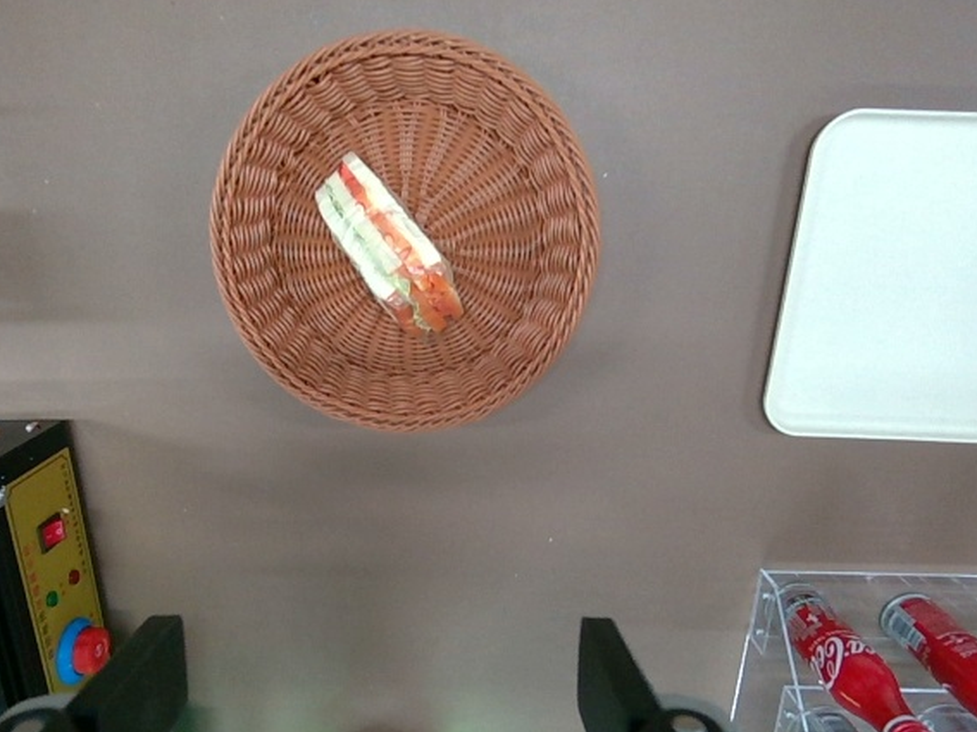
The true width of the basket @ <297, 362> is 29.1 cm.
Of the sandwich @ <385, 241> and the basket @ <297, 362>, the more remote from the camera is the basket.
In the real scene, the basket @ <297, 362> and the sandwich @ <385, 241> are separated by 14.1 cm, point to point.
